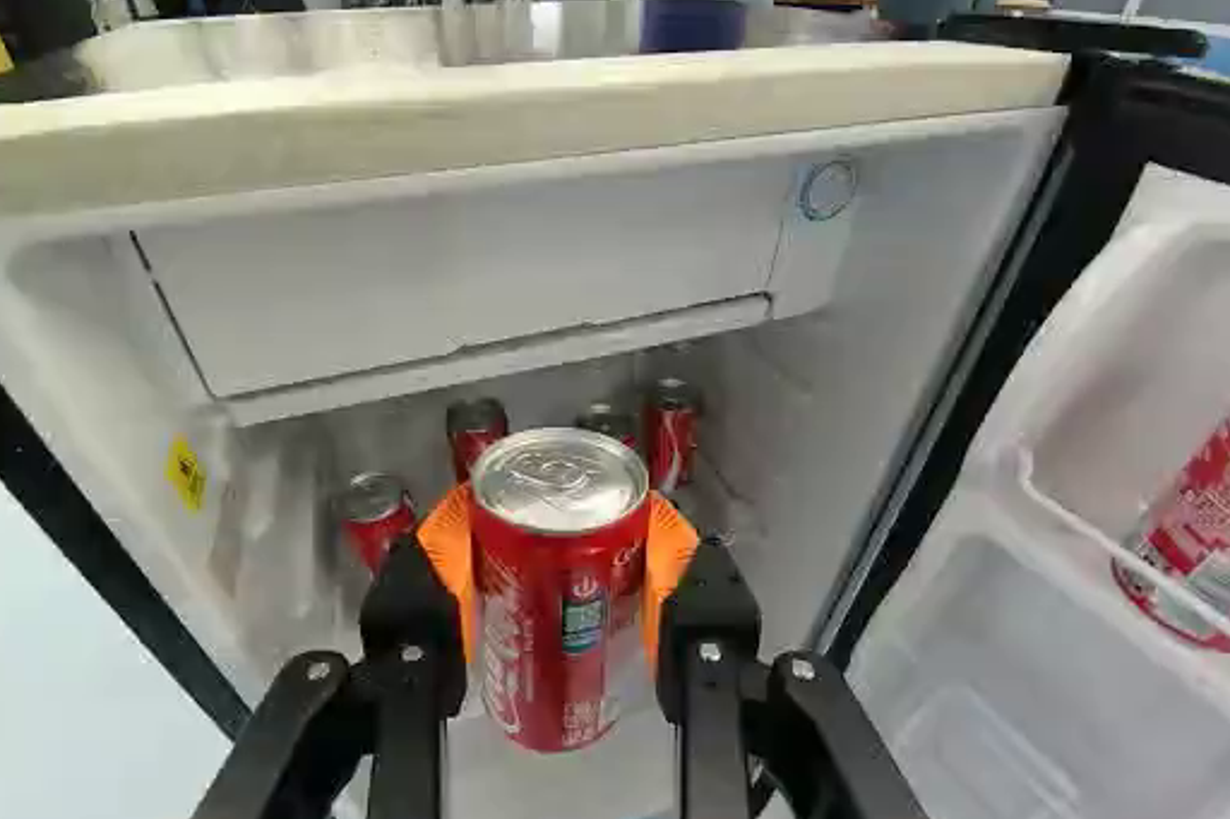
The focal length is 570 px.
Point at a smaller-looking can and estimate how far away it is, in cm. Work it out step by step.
Pixel: (378, 515)
Edges: (349, 542), (400, 481)
Span in pixels = √((400 - 349)² + (542 - 481)²) = 80 px
Physical span ≈ 5.9 cm
Depth = focal length · physical span / span in pixels = 570 · 5.9 / 80 = 42.0 cm
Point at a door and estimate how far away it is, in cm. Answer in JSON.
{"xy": [1000, 659], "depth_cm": 29.3}
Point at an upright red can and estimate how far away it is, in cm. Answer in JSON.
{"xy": [565, 623], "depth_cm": 17.6}
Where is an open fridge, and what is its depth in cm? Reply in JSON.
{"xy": [436, 106], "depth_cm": 17.2}
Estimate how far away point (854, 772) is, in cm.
10.1
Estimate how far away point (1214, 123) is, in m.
0.201
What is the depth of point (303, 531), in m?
0.445
